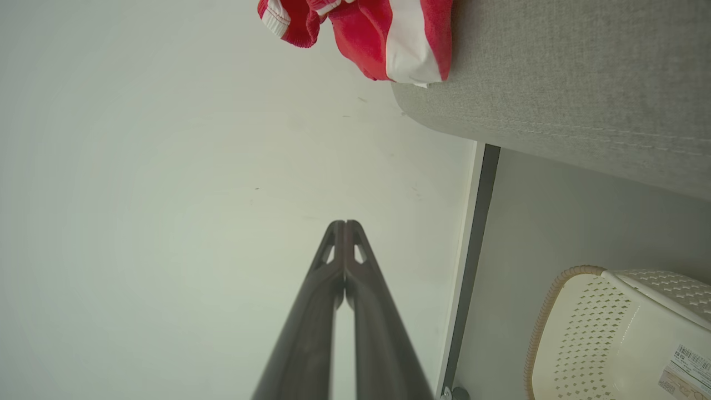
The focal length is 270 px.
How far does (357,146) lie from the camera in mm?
611

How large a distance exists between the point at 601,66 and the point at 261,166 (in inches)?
23.16

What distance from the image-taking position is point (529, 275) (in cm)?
61.1

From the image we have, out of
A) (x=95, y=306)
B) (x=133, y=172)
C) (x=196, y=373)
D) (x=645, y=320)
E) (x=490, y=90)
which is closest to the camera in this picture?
(x=490, y=90)

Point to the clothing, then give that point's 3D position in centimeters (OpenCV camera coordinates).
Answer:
[383, 33], at (2.0, -14.6, 20.6)

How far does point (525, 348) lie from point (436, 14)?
28.63 inches

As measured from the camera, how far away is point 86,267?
2.101 ft

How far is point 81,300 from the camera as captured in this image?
2.220 ft

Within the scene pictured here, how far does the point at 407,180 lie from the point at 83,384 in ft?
3.942

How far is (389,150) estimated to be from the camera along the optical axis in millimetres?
622

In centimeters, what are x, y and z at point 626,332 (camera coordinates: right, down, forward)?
(42.6, 17.5, 40.6)

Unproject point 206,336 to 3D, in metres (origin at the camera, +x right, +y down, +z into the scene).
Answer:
(-0.445, 0.341, 0.788)

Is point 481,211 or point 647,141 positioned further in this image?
point 481,211

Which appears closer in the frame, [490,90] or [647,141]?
[647,141]

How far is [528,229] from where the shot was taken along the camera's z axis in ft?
1.979

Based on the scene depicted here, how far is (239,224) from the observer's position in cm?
65.6

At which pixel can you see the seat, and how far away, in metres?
(582, 71), 0.128 metres

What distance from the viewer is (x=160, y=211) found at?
612 millimetres

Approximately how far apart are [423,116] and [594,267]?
0.963ft
